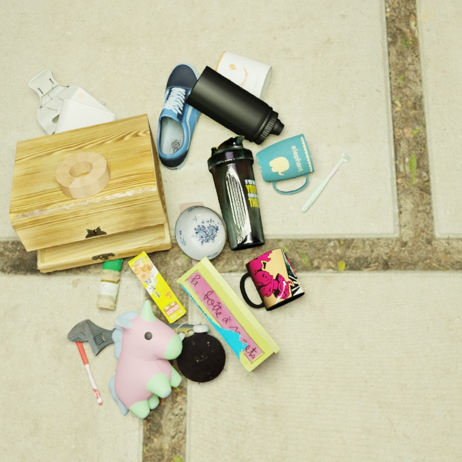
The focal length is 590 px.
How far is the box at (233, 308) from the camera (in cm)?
112.3
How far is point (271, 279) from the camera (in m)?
1.11
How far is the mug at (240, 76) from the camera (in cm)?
125.0
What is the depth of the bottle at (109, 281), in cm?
120.1
